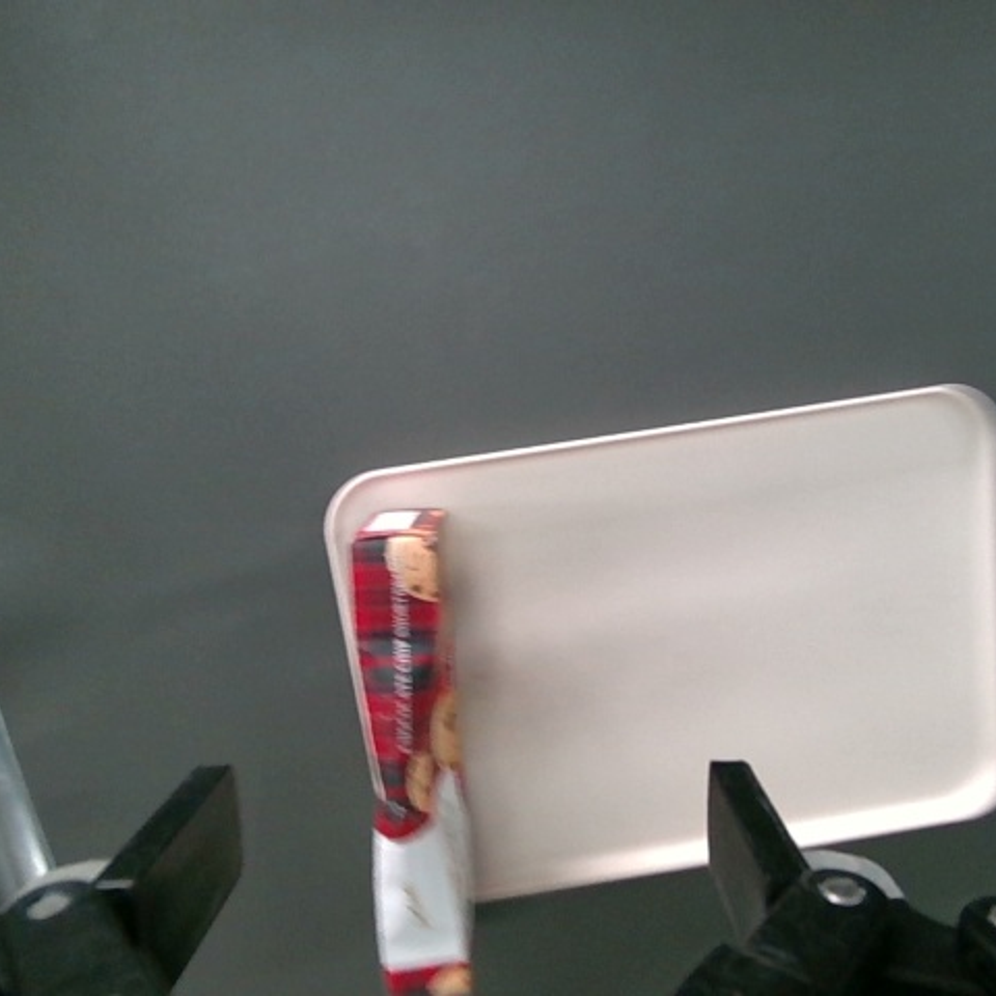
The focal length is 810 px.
| distance, fingertips to the red cookie box located at <411, 708> (centimetres) | 21 |
| gripper advance to level with the tray located at <750, 625> (centimetres) | 28 |
| the tray located at <750, 625> horizontal offset from tool tip (centimetres; positive means left) | -14 |
